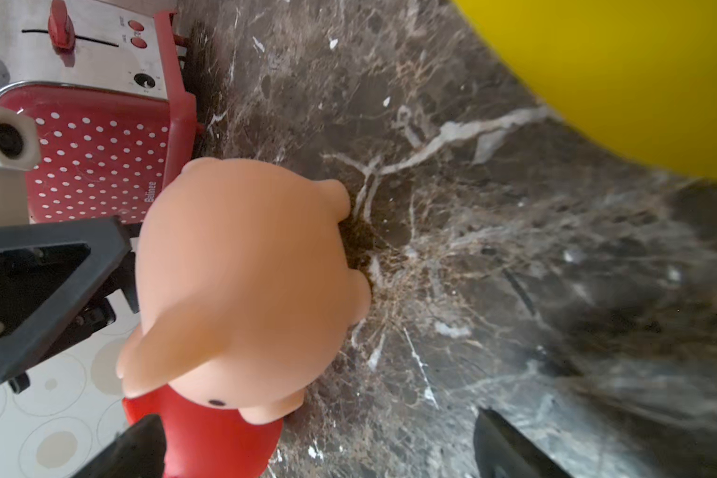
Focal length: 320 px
With a horizontal ruler's zero at the left edge of the photo, which has the larger reading, the red polka-dot toaster or the pink pig?
A) the red polka-dot toaster B) the pink pig
-> B)
Which side of the pink pig, left or right in the camera view, faces away from the red polka-dot toaster?
A) left B) right
-> B)
If y grows downward from the top of the photo, does the pink pig have a bigger y than the red polka-dot toaster?
A) no B) yes
-> B)
If your eyes travel down the frame, which of the pink pig or the red polka-dot toaster is the final one they meet?
A) the pink pig B) the red polka-dot toaster
-> A)
